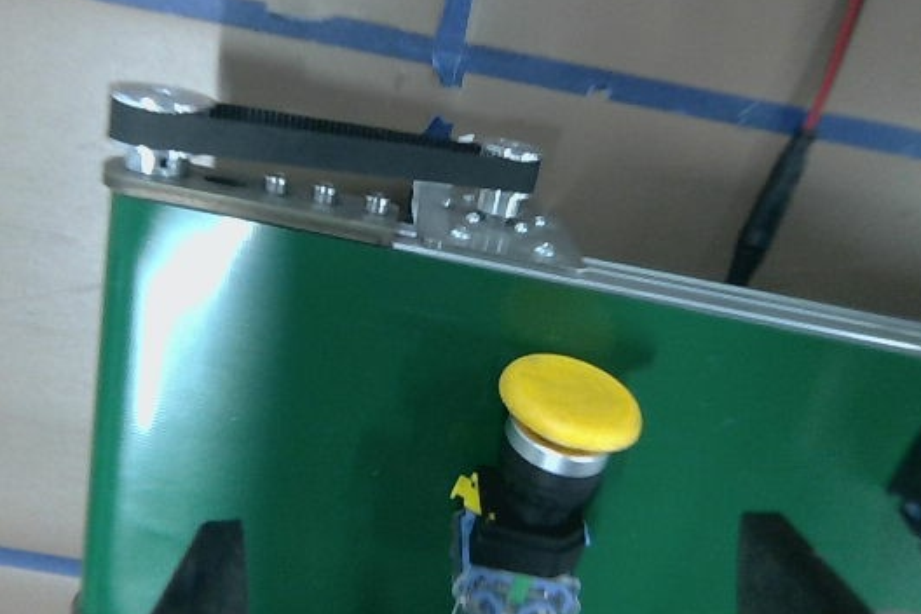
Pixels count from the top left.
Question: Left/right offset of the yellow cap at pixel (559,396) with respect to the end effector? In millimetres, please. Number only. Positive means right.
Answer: 24

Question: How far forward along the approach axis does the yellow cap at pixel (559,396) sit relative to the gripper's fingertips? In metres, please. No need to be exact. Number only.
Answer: 0.06

